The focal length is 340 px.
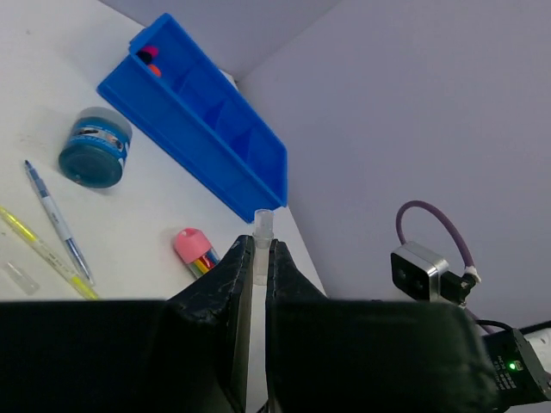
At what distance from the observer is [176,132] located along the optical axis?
0.511 metres

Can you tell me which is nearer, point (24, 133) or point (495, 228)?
point (24, 133)

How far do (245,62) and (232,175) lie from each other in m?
0.457

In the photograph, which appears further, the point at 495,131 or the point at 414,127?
the point at 414,127

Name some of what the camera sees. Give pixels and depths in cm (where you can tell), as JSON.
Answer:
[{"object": "blue pen", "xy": [56, 218], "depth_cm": 33.7}, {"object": "pink-gold cylinder", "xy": [196, 249], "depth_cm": 44.4}, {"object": "blue tray", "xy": [215, 129]}]

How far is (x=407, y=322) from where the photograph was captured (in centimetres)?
3.3

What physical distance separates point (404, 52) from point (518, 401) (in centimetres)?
68.8

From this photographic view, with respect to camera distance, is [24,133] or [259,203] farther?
[259,203]

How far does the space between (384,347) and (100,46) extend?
0.617m

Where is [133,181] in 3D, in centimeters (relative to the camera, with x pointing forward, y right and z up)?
(45.1, -19.1, 3.8)

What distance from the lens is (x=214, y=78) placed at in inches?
24.94

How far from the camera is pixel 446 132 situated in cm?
69.7

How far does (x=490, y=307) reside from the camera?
667 millimetres

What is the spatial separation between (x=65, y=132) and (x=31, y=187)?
0.093 meters

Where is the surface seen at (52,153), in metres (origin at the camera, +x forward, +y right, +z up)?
(0.370, -0.247, 0.062)

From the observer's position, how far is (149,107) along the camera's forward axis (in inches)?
19.05

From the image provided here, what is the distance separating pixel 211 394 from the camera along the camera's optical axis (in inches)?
2.40

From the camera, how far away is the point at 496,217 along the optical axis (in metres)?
0.657
